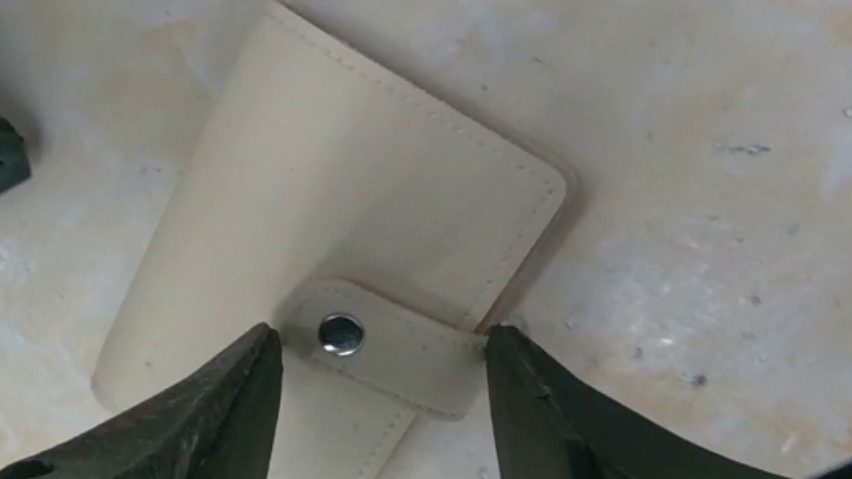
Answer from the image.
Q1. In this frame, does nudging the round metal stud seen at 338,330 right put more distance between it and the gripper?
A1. no

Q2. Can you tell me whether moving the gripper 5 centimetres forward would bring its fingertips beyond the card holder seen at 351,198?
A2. yes

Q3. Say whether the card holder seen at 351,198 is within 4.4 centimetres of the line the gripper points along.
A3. yes

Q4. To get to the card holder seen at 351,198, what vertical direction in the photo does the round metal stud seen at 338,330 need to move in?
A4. up

